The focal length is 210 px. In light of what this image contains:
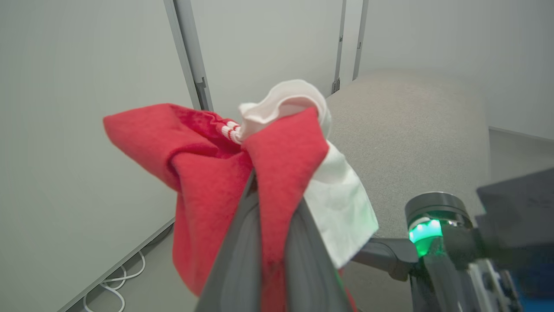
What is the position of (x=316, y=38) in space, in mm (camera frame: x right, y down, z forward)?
(209, -599, 1120)

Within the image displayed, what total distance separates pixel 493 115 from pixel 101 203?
170.6cm

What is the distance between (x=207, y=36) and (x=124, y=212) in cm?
57.8

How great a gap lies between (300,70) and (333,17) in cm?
40.9

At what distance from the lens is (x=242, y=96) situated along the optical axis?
2.745 feet

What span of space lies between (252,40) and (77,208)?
742 millimetres

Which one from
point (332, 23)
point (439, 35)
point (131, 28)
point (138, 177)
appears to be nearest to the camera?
point (131, 28)

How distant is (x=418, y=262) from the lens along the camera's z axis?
5.13 inches

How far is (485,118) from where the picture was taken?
63.8 cm

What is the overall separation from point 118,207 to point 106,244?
113 millimetres

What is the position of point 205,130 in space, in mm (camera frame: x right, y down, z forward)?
(-43, -12, 127)

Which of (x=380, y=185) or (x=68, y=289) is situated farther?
(x=68, y=289)

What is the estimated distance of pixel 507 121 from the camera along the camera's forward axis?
102.5 centimetres

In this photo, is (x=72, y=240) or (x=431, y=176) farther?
(x=72, y=240)

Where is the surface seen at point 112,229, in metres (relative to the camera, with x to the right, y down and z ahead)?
(-0.467, 0.226, 0.578)

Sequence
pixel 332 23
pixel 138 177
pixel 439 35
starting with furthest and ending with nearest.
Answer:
pixel 332 23 > pixel 439 35 > pixel 138 177

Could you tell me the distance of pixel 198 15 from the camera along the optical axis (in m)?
0.592

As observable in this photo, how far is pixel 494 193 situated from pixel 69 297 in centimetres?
87.5

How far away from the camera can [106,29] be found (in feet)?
1.447

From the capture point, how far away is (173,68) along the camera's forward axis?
58.8 cm

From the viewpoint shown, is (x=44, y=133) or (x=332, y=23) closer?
(x=44, y=133)

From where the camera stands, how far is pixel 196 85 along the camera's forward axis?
26.46 inches

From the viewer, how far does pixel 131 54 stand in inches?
19.50
